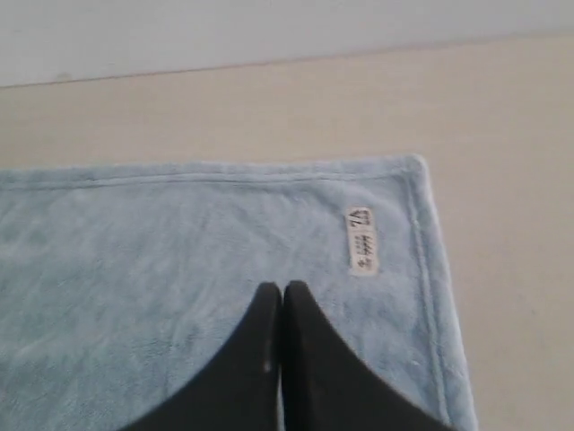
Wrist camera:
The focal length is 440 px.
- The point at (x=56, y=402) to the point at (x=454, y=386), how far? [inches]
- Roughly 10.5in
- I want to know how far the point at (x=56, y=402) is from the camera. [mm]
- Roughly 301mm
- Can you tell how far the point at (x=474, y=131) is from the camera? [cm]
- Roughly 40.5cm
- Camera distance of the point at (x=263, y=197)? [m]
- Roughly 0.380m
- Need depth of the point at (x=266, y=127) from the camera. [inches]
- Roughly 16.8in
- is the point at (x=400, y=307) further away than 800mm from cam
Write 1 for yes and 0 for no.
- 0
